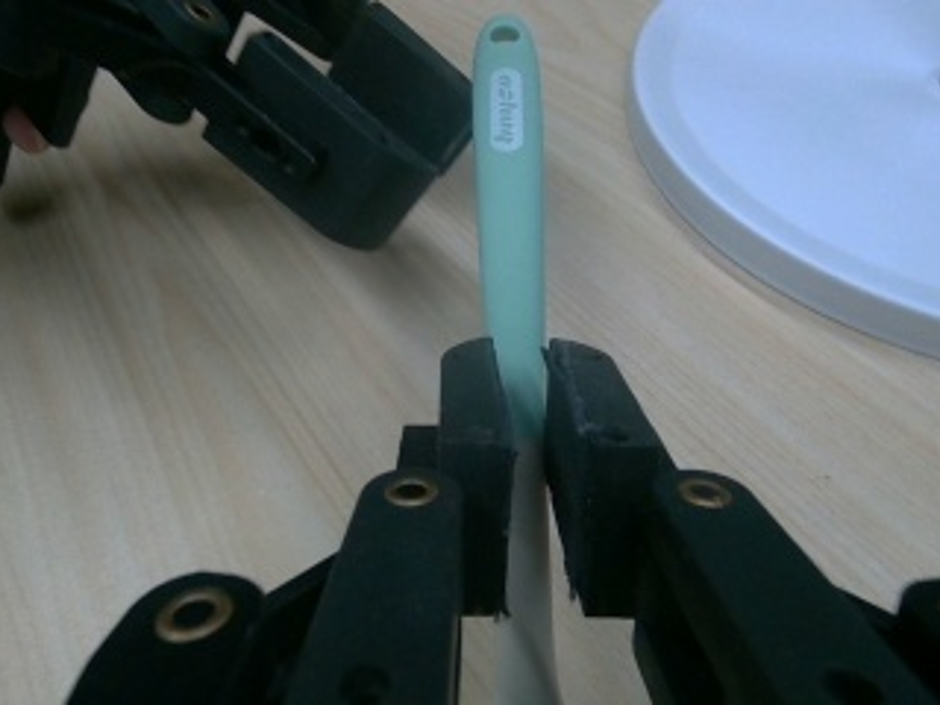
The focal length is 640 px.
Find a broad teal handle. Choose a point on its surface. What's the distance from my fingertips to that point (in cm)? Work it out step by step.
Where the fingertips would meet: pixel (516, 389), depth ≈ 11.2 cm
Broad teal handle: pixel (506, 116), depth ≈ 12.3 cm
Ahead = object depth − fingertip depth = 12.3 − 11.2 = 1.1 cm
Right of the fingertips ≈ -0.1 cm
Down from the fingertips ≈ -5.2 cm
Straight-line distance = √(ahead² + right² + down²) = √(1.1² + (-0.1)² + (-5.2)²) = 5.3 cm
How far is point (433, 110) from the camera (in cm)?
16.2
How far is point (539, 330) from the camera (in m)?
0.099
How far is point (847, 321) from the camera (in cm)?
15.9
